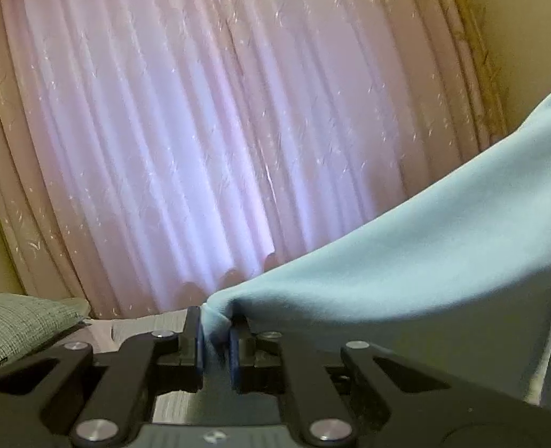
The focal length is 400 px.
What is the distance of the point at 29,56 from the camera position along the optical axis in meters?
1.34

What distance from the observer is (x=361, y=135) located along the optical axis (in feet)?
5.47

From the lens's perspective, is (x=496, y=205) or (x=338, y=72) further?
(x=338, y=72)

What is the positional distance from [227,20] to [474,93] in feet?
3.90

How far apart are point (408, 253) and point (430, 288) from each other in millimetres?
16

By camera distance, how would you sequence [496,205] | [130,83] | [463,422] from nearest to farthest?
[463,422]
[496,205]
[130,83]

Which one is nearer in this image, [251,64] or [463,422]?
[463,422]

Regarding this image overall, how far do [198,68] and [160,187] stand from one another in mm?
516

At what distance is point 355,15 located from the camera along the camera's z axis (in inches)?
60.63

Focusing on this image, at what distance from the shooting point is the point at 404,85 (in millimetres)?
1630

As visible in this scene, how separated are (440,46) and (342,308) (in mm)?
1864

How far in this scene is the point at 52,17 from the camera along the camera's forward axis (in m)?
1.32

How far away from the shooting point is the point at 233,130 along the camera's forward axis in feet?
5.17

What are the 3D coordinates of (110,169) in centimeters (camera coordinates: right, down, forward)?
(-66.6, -22.7, 151.2)

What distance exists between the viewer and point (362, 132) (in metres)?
1.67

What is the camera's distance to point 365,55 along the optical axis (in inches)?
62.88

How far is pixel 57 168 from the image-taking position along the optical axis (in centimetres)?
147.2

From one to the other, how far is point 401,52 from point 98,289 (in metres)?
1.72

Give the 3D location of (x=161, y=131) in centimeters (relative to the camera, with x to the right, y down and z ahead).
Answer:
(-45.1, -37.6, 152.1)

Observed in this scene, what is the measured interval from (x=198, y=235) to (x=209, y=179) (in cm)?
24.2

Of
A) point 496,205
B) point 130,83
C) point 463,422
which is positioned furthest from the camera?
point 130,83

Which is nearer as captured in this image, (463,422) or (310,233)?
(463,422)

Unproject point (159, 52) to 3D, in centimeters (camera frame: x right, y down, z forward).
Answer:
(-44.8, -69.8, 145.0)
